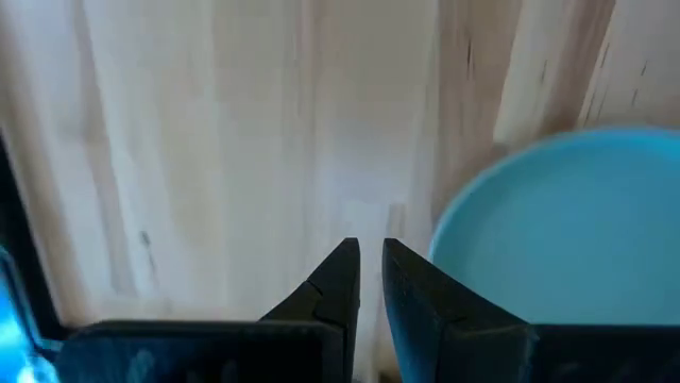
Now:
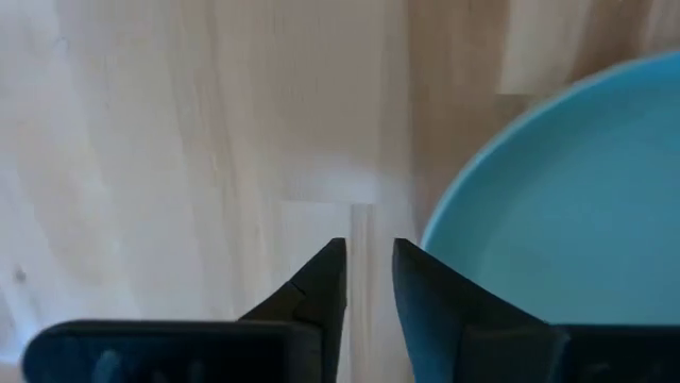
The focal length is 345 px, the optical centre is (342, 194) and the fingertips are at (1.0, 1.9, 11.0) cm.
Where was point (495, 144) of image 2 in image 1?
[487, 174]
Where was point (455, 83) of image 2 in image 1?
[464, 133]
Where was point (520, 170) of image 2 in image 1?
[501, 191]
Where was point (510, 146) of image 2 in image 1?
[496, 176]
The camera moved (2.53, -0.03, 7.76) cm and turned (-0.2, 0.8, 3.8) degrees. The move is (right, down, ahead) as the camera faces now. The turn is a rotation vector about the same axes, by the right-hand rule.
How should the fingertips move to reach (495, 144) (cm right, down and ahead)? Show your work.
In image 1: (487, 174)
Lens distortion: small
Corrected for the turn = (487, 174) rotated by (0.2, -0.8, -3.8) degrees = (480, 164)
Shift in y = 164 − 144 = 20 px
Pixels from centre = 164 − 194 = -30 px
Depth = (focal length × move down − pixels from centre × move ahead) / shift = (345 × (-0.03) − (-30) × 7.76) / 20 = (-10.35 − (-232.8)) / 20 = 222.45 / 20 = 11.1 cm
Right of the camera = (x − centre x) × depth / focal length = (495 − 342) × 11.1 / 345 = 4.9 cm
Down from the camera = (y − centre y) × depth / focal length = (144 − 194) × 11.1 / 345 = -1.6 cm
From the fingertips = (right, down, depth) − fingertips = (4.9, -1.6, 11.1) − (1.0, 1.9, 11.0) = (3.9, -3.5, 0.1) cm
Between the fingers? no
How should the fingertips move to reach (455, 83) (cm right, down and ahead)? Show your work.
In image 1: (464, 133)
Lens distortion: small
Corrected for the turn = (464, 133) rotated by (0.2, -0.8, -3.8) degrees = (454, 124)
Shift in y = 124 − 83 = 41 px
Pixels from centre = 124 − 194 = -70 px
Depth = (focal length × move down − pixels from centre × move ahead) / shift = (345 × (-0.03) − (-70) × 7.76) / 41 = (-10.35 − (-543.2)) / 41 = 532.85 / 41 = 13.0 cm
Right of the camera = (x − centre x) × depth / focal length = (455 − 342) × 13.0 / 345 = 4.3 cm
Down from the camera = (y − centre y) × depth / focal length = (83 − 194) × 13.0 / 345 = -4.2 cm
From the fingertips = (right, down, depth) − fingertips = (4.3, -4.2, 13.0) − (1.0, 1.9, 11.0) = (3.3, -6.1, 2.0) cm
Between the fingers? no
